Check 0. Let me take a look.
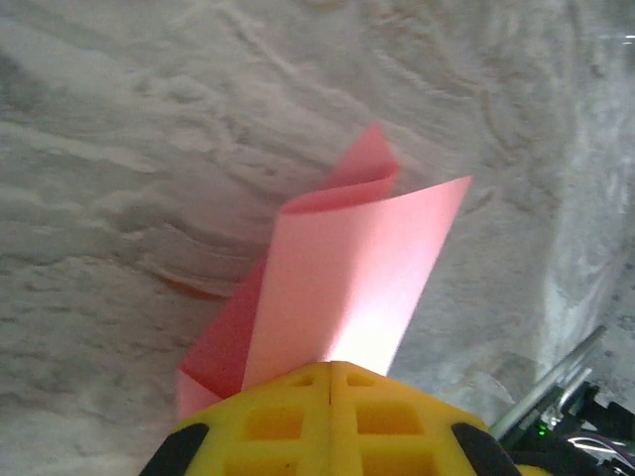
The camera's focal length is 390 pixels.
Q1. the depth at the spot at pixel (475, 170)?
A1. 16.5 centimetres

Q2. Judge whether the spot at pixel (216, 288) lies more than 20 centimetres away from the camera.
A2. No

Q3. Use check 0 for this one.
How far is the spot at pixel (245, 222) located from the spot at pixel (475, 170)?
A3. 11.1 centimetres

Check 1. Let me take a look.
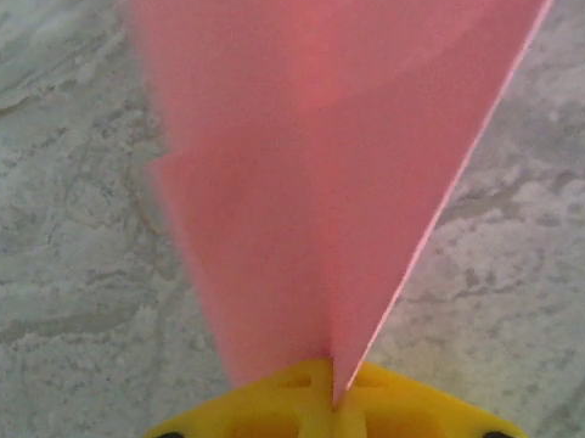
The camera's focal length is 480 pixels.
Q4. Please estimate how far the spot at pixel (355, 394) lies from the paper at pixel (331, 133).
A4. 4.6 centimetres

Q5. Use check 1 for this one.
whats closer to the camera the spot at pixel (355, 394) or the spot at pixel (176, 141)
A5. The spot at pixel (355, 394)

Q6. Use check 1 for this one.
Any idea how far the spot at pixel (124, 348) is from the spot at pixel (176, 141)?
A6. 5.0 centimetres

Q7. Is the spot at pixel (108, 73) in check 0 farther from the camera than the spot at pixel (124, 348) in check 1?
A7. No

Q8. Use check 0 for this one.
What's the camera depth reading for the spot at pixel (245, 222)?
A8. 9.7 centimetres

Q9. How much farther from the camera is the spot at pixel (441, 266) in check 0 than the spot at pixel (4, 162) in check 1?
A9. 4.6 centimetres

